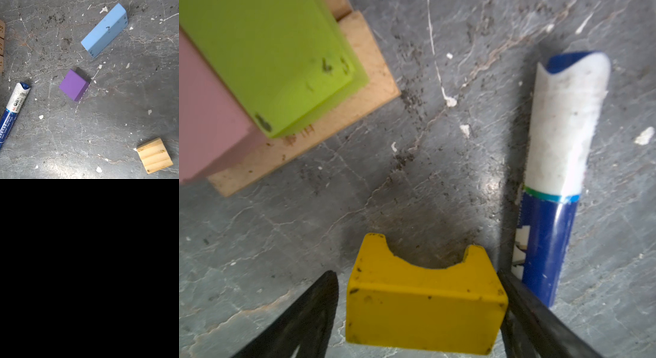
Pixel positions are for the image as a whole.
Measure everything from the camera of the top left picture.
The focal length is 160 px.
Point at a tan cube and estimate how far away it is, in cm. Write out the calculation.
Location: (155, 156)
Opposite edges: (141, 161), (166, 150)
Apparent span = sqrt((166 - 141)**2 + (161 - 150)**2) = 27 px
Actual span ~ 3.0 cm
Depth = focal length * actual span / apparent span = 160 * 3.0 / 27 = 17.8 cm
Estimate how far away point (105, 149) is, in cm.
21.3
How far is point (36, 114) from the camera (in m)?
0.25
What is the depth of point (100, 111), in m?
0.22
